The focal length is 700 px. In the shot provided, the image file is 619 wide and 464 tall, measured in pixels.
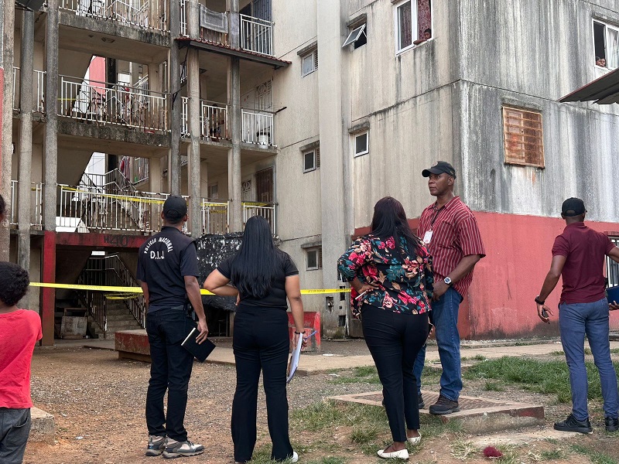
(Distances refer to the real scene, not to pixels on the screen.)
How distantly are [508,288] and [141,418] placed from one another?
10517 mm

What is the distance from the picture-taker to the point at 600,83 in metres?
6.58

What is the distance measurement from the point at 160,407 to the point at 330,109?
14.1 m

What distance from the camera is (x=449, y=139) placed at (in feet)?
50.1

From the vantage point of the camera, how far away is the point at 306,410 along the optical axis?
6.45 metres

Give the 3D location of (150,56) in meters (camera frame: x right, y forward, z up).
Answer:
(-4.45, 19.70, 4.92)

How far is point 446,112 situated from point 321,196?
4.81m

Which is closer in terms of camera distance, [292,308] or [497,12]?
[292,308]

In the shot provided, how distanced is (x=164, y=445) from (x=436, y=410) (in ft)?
6.88

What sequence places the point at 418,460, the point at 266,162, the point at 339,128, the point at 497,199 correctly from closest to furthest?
the point at 418,460
the point at 497,199
the point at 339,128
the point at 266,162

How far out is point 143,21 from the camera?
64.5 ft

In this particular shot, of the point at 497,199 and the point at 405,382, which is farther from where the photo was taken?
the point at 497,199

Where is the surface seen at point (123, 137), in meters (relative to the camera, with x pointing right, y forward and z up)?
(-4.73, 17.89, 2.41)

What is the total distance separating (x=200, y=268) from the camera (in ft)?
55.2

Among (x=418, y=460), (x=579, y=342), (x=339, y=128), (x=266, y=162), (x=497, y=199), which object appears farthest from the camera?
(x=266, y=162)

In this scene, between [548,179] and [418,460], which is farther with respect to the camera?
[548,179]

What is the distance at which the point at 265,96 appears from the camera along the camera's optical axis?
871 inches

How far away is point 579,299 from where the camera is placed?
224 inches

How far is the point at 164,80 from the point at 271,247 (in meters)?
16.9

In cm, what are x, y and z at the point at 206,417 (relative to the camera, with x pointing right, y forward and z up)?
(-100, 690, -182)

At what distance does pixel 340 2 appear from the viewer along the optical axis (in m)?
18.5

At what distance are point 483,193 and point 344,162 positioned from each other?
417cm

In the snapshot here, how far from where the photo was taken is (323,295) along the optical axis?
62.2 feet
